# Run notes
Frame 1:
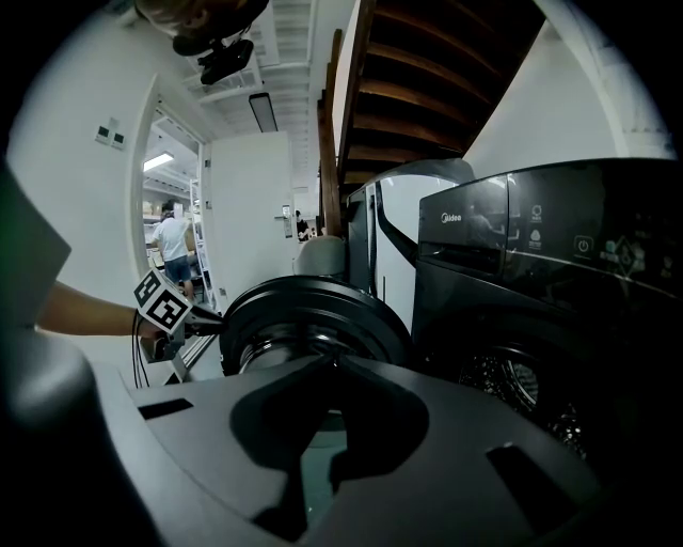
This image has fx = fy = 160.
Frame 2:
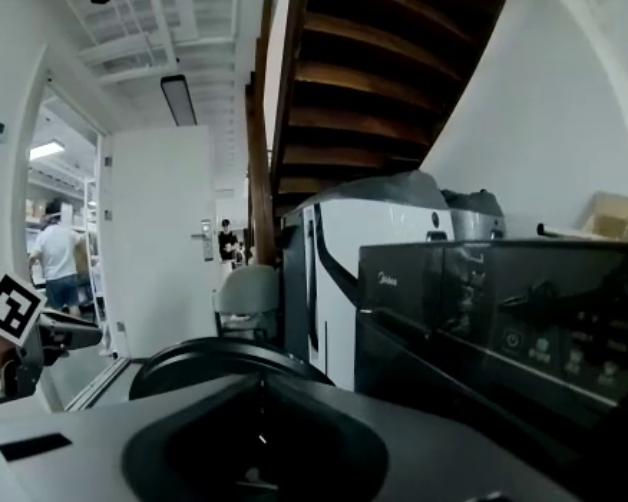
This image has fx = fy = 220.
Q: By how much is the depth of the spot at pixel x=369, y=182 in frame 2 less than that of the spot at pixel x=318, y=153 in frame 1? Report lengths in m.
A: 1.97 m
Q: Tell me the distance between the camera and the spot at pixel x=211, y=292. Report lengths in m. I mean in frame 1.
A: approximately 1.86 m
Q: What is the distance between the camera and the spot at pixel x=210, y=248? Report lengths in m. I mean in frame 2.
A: approximately 1.57 m
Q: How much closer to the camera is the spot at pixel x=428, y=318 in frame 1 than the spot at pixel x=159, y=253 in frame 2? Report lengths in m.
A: 1.10 m
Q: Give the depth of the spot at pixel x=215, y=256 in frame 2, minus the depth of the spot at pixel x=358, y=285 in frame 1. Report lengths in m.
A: 0.66 m
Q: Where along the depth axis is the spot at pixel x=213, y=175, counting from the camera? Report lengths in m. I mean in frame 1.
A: approximately 1.23 m
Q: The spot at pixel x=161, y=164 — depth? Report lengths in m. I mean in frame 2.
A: approximately 1.39 m
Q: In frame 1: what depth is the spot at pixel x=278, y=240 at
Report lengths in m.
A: approximately 1.57 m
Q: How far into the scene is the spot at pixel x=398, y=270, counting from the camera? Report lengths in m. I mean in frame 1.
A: approximately 0.61 m
